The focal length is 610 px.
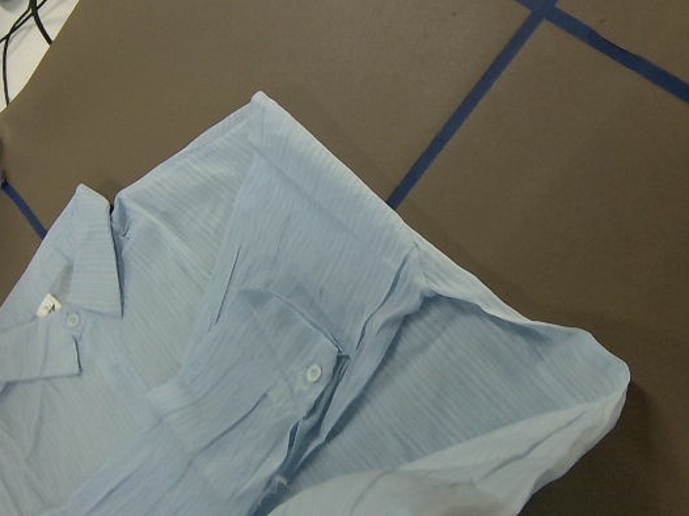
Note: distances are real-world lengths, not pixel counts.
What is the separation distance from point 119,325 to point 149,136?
166mm

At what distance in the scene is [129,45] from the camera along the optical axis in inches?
22.25

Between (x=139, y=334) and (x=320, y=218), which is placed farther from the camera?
(x=139, y=334)

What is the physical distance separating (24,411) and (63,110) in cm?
28.4

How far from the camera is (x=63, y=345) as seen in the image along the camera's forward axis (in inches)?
21.60

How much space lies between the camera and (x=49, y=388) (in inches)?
21.67

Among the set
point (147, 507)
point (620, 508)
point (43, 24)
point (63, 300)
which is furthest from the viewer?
point (43, 24)

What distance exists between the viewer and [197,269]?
1.616ft

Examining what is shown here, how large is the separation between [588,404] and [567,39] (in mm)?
230

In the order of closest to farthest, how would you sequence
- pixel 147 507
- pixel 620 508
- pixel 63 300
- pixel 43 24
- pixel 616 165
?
pixel 620 508 → pixel 616 165 → pixel 147 507 → pixel 63 300 → pixel 43 24

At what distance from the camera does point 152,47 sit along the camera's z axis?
1.808 feet

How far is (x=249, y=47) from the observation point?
0.503 metres

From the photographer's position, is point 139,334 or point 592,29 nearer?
point 592,29

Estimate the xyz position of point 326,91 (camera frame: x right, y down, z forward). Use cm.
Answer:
(-1.3, -12.8, 46.4)

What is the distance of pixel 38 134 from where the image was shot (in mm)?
603

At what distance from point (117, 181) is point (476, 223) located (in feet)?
1.080

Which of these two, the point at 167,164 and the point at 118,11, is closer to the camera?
the point at 167,164

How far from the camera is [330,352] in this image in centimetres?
42.9

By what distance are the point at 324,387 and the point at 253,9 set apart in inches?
12.37

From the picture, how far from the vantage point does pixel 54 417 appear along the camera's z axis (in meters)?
0.542

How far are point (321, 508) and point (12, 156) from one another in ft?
1.808

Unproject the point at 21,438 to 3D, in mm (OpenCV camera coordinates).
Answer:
(-290, 162, 557)

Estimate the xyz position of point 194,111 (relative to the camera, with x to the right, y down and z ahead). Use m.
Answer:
(-0.128, -0.125, 0.520)
